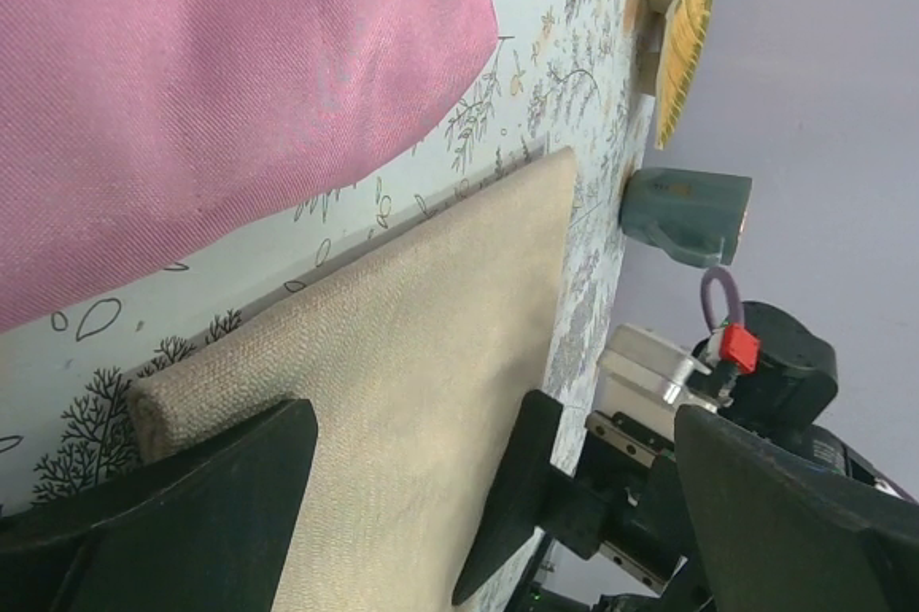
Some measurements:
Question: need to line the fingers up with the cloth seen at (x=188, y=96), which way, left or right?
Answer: left

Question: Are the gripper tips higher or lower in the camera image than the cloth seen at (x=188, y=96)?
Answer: lower

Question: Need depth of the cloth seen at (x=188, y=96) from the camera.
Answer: 0.083 metres

